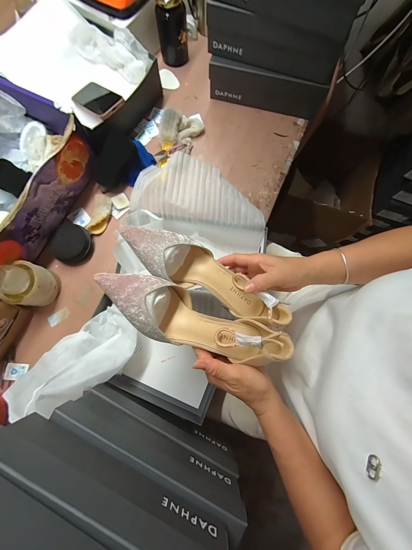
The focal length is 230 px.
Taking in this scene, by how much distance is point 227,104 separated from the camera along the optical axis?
2.127ft

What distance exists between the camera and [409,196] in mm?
793

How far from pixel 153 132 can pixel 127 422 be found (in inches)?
26.63

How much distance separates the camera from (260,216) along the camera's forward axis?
488 millimetres

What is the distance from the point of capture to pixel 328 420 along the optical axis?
25.7 centimetres

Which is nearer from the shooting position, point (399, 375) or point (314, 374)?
point (399, 375)

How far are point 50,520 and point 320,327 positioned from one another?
38.2 cm

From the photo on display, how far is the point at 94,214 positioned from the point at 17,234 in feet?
0.531

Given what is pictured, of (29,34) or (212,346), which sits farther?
(29,34)

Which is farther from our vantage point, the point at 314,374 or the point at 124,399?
the point at 124,399

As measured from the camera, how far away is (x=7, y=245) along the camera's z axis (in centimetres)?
50.6

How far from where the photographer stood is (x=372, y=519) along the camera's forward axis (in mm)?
187

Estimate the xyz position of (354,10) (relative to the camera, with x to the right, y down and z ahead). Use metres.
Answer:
(0.272, -0.486, 0.430)

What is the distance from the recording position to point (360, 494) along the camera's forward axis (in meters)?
0.201

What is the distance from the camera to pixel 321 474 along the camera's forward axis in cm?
29.3

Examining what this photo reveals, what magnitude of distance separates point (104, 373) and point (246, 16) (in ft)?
2.506

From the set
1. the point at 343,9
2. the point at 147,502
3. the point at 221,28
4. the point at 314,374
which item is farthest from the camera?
the point at 221,28

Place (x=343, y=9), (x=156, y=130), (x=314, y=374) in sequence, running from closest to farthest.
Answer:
1. (x=314, y=374)
2. (x=343, y=9)
3. (x=156, y=130)

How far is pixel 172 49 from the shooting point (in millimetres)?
648

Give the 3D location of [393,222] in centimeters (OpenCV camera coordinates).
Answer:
(76.2, -21.4, 95.1)

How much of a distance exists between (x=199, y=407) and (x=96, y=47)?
0.894m

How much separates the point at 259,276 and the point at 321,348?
5.44 inches

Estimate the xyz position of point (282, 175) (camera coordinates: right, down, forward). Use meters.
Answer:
(0.199, -0.260, 0.611)
